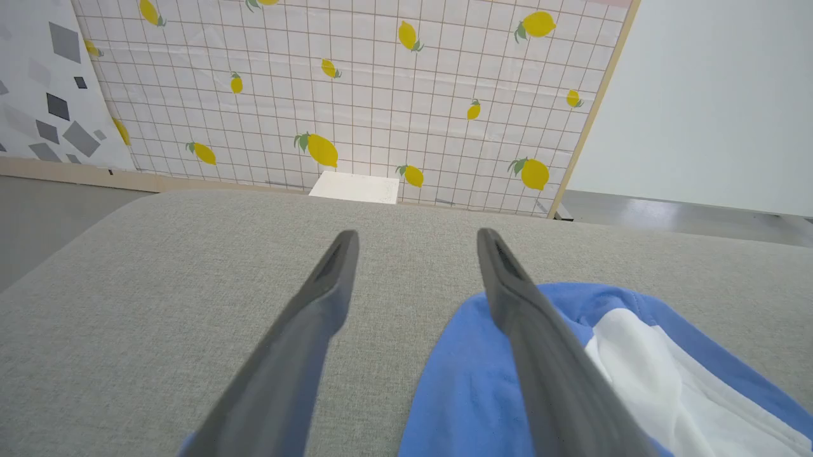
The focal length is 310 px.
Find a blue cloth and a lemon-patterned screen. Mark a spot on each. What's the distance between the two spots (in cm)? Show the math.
Blue cloth: pixel (463, 388), depth ≈ 18.3 cm
Lemon-patterned screen: pixel (356, 96), depth ≈ 76.9 cm
Offset across the image ≈ 43.1 cm
Depth offset = 76.9 - 18.3 = 58.6 cm
Distance = √(offset across the image² + depth offset²) = √(43.1² + 58.6²) = 72.7 cm
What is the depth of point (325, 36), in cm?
69.8
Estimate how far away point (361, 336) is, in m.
0.216
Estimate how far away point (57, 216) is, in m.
0.832
